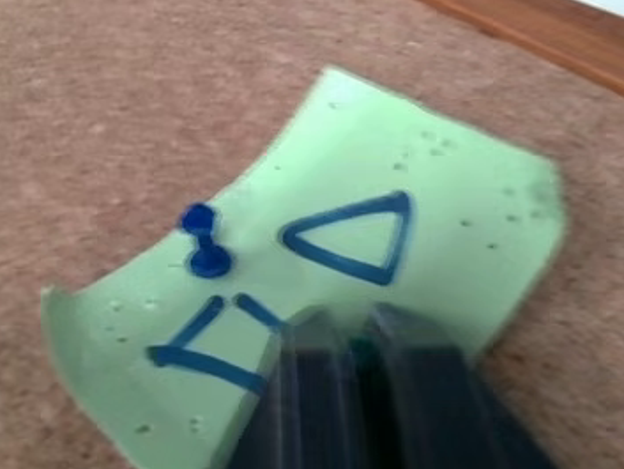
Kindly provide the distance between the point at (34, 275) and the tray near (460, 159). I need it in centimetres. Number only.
Not in frame.
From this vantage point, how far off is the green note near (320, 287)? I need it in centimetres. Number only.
11.0
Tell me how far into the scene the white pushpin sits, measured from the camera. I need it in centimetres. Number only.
No white pushpin in view.
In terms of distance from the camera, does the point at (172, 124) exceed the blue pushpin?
Yes.
